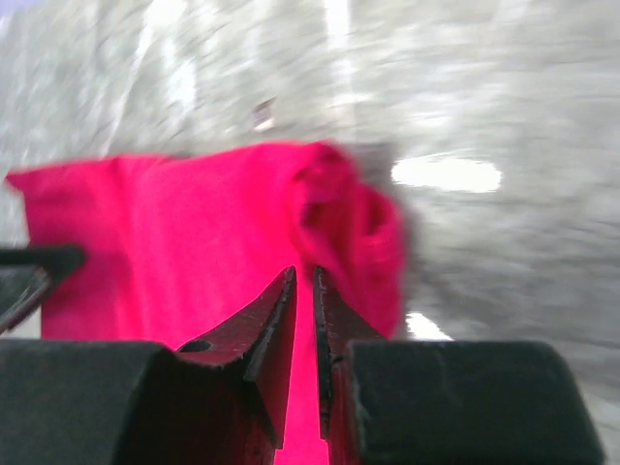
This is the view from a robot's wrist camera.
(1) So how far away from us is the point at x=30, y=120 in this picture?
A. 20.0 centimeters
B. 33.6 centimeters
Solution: B
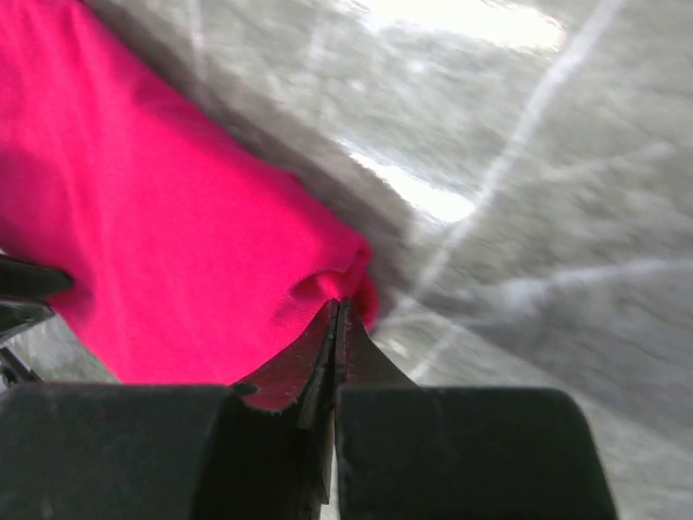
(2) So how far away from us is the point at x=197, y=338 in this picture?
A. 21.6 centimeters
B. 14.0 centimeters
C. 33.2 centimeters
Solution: A
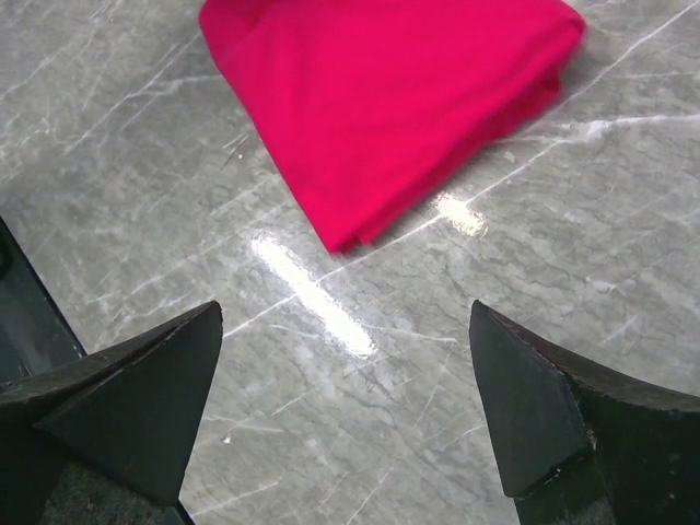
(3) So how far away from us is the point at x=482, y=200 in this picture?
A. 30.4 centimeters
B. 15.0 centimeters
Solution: A
